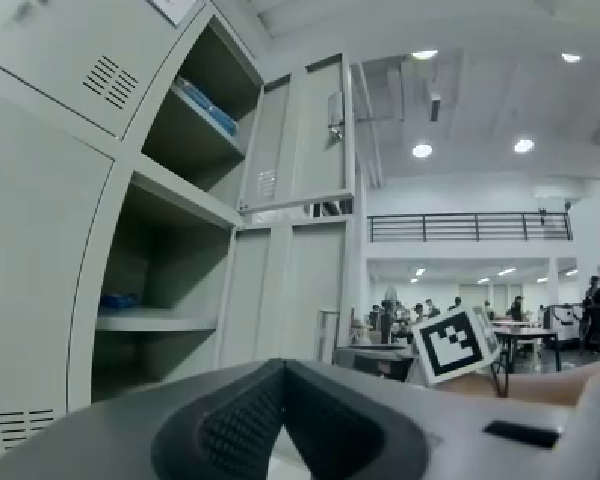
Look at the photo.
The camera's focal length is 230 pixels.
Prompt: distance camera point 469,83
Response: It's about 3.42 metres away.

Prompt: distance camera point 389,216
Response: It's about 6.35 metres away.

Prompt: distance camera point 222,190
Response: It's about 0.59 metres away.

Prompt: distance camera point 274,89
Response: It's about 0.58 metres away.

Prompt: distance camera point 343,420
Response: It's about 0.07 metres away.

